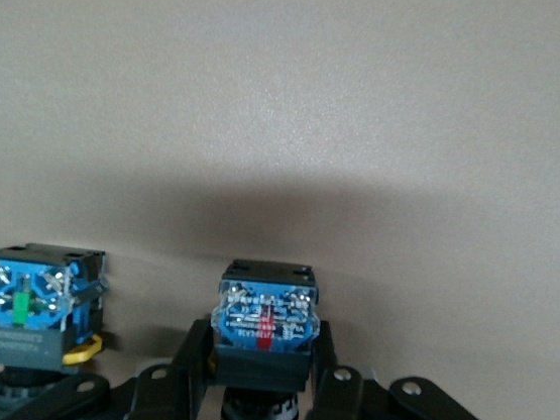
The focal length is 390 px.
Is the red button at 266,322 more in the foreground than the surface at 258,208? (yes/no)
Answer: yes
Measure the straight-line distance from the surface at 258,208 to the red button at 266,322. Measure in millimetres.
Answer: approximately 48 millimetres
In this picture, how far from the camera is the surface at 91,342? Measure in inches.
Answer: approximately 6.1 inches
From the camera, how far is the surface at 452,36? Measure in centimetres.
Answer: approximately 15.3 centimetres
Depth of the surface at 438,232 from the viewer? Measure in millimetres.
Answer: approximately 161 millimetres
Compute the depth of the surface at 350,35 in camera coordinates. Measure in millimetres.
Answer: approximately 154 millimetres
